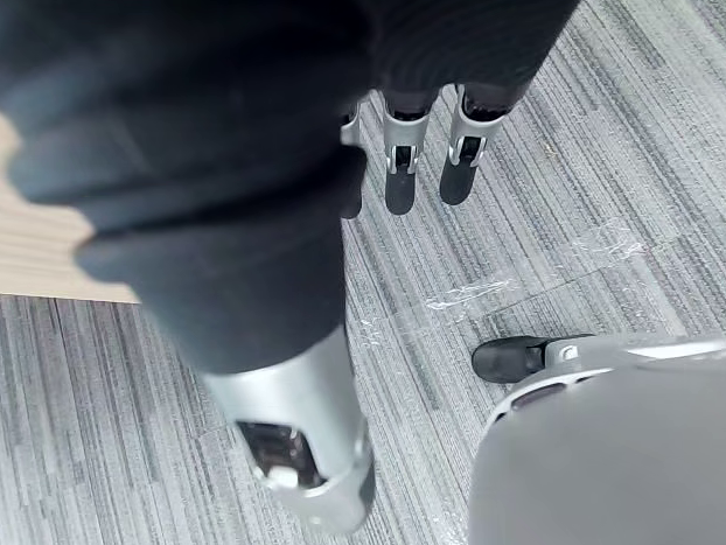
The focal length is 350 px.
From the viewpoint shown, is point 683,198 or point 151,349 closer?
point 683,198

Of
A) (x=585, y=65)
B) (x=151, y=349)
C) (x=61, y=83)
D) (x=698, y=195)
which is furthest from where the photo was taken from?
(x=151, y=349)

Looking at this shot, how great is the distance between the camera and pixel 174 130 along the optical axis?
0.04 m

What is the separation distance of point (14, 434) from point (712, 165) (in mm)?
1631

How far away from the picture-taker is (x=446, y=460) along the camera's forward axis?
1.848 ft

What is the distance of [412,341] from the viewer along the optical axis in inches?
23.94

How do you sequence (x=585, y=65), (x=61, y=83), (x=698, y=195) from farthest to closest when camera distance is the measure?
(x=585, y=65) > (x=698, y=195) > (x=61, y=83)

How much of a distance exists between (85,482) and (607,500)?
1.09 m

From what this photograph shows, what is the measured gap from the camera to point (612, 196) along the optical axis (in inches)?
21.70

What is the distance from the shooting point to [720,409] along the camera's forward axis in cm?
14.1

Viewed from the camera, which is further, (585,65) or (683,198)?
(585,65)

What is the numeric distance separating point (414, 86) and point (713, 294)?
2.114 feet

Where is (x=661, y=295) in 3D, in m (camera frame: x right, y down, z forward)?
(0.427, 0.034, 0.512)

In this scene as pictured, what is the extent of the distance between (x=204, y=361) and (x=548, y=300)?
0.59 meters

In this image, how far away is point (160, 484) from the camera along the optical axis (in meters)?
0.73

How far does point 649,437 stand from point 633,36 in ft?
2.28

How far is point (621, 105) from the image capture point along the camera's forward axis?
1.861 feet

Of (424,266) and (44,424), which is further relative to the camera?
(44,424)

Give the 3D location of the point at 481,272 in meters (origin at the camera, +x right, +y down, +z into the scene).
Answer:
(0.196, 0.000, 0.590)

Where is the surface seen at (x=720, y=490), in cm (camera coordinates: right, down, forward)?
(11.7, 7.2, 11.2)

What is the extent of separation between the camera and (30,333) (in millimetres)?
955

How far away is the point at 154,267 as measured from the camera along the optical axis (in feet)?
0.14

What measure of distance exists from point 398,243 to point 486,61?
0.58 m
